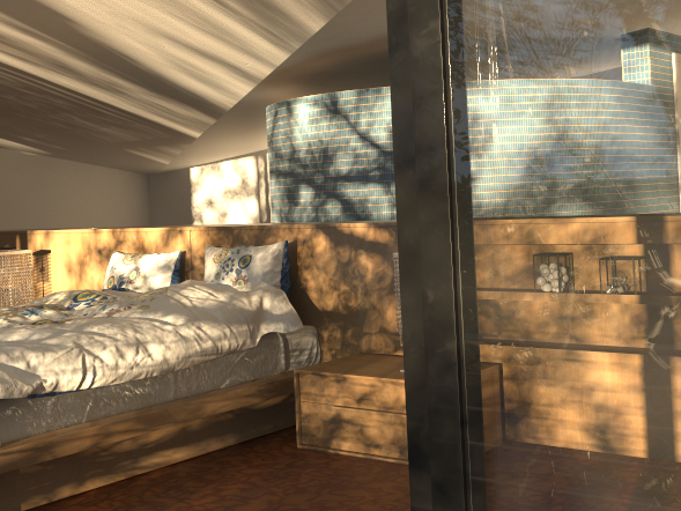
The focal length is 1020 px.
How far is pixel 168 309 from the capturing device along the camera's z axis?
15.4 ft

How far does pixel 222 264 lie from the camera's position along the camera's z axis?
17.4ft

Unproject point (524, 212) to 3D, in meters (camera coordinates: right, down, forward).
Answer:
(0.22, -0.05, 1.22)

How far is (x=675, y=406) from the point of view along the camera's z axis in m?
1.13

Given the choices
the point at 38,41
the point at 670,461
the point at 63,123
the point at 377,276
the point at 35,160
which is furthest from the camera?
the point at 35,160

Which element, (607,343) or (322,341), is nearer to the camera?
(607,343)

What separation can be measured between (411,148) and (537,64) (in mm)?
244

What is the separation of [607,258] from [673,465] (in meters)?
0.23

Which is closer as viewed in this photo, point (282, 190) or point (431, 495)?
point (431, 495)

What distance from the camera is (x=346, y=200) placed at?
19.9 ft

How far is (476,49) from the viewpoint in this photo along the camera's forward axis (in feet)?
4.08

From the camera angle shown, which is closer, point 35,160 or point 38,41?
point 38,41

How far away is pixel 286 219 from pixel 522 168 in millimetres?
5353

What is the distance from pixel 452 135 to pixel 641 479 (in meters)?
0.46

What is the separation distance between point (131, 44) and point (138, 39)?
0.41ft

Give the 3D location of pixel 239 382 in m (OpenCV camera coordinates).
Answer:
(-0.46, 0.58, 4.75)

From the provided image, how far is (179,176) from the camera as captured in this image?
1126cm

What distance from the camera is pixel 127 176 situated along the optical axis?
11.3m

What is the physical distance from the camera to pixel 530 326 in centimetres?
123

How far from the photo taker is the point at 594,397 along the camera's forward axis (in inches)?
46.7

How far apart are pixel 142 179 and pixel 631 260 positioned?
35.1ft

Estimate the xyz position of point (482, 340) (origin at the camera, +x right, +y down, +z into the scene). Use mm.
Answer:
(175, 104, 1275)

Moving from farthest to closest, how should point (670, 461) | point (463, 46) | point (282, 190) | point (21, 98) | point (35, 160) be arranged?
point (35, 160) > point (21, 98) > point (282, 190) > point (463, 46) > point (670, 461)
